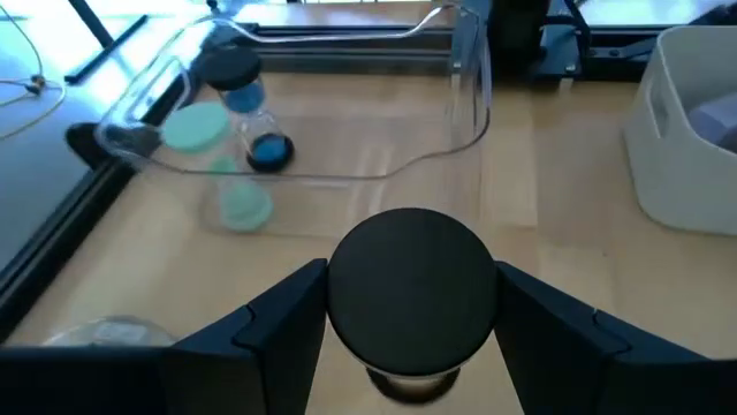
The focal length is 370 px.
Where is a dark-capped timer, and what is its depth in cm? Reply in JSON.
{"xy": [411, 302], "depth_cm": 9.4}
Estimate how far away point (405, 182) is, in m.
0.33
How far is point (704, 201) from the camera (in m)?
0.24
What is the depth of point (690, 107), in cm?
28.7
